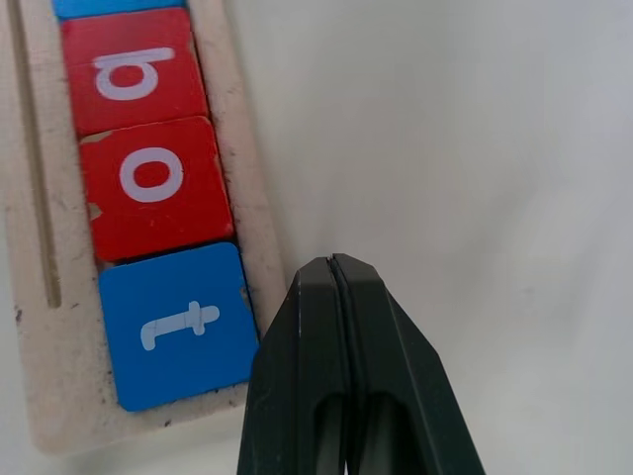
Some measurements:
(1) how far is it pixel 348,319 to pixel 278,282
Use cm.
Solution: About 3.2 centimetres, straight-line.
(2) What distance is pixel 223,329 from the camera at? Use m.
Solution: I'd estimate 0.089 metres.
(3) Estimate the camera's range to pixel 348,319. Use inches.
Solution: About 2.7 inches from the camera.
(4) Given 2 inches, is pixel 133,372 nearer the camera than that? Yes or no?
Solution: No.
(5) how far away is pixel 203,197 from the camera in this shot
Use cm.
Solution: It's about 9.3 centimetres away.
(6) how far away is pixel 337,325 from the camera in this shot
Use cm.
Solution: It's 6.6 centimetres away.
